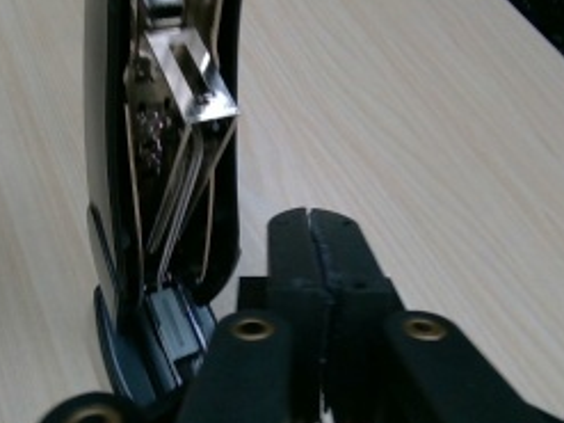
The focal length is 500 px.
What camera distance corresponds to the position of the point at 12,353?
8.37 inches

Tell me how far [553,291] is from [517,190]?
7.8 centimetres

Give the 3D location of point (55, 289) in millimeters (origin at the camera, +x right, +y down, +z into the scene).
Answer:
(-108, 37, 232)

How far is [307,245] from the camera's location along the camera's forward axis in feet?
0.312

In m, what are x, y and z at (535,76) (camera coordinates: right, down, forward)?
(0.224, -0.119, 0.447)

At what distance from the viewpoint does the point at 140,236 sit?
15.9 centimetres

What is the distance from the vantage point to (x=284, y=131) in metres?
0.330

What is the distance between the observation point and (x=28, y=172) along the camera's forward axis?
0.854ft

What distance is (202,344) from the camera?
19.7 cm

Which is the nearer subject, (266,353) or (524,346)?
(266,353)

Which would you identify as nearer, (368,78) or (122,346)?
(122,346)

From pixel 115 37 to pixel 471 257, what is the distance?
26.4 cm

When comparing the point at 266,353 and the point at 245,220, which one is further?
the point at 245,220

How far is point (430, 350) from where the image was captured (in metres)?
0.067

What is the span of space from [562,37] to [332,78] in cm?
153.7

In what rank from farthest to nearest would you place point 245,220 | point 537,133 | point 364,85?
point 537,133
point 364,85
point 245,220

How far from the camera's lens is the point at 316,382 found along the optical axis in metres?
0.081

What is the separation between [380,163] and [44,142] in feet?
0.686

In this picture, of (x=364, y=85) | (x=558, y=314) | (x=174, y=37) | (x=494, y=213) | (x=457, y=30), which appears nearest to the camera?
(x=174, y=37)

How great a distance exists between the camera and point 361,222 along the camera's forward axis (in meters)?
0.306

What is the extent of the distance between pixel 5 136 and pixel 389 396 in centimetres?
26.6

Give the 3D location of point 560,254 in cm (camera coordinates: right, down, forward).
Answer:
(18.7, 2.9, 34.0)

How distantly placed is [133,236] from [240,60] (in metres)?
0.229
